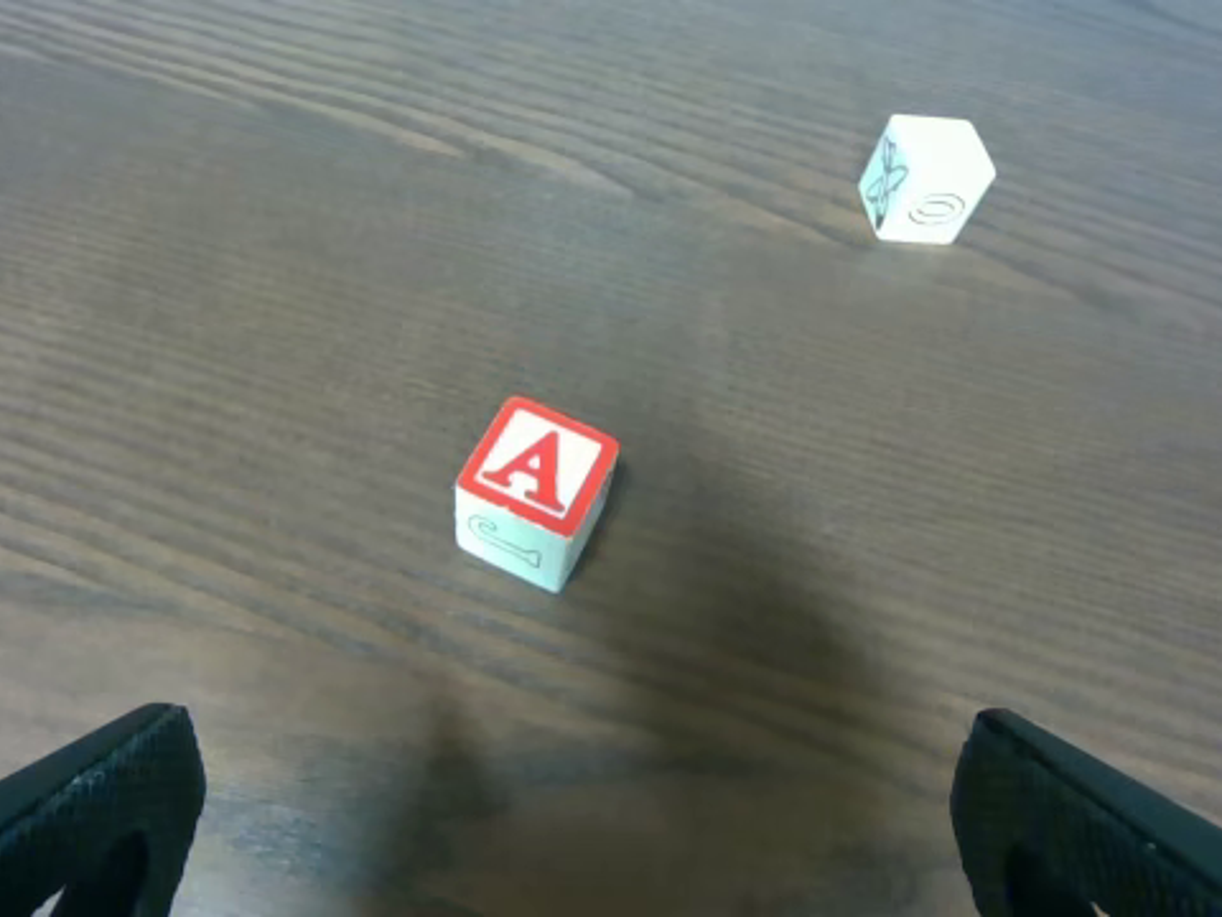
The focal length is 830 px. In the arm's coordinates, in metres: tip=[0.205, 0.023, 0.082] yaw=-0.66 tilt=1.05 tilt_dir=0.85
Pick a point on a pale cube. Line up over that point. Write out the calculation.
Pale cube: at (925, 179)
Spot straight below the gripper: (516, 867)
Gap right in the picture ≈ 0.123 m
Gap up in the picture ≈ 0.203 m
Picture right, in the arm's axes = (cos(yaw), sin(yaw)) = (cos(-0.66), sin(-0.66)) = (0.790, -0.613)
Picture up, in the arm's axes = (-sin(yaw), cos(yaw)) = (0.613, 0.790)
Move = gap right * picture right + gap up * picture up = 0.123 * (0.790, -0.613) + 0.203 * (0.613, 0.790) = (0.222, 0.085) m
New position = tip + move = (0.205, 0.023) + (0.222, 0.085) = (0.427, 0.108) m
Length of the move = sqrt(0.222^2 + 0.085^2) = 0.238 m
Lined up before the move (within 0.02 m)? 0.238 >= 0.02, so no
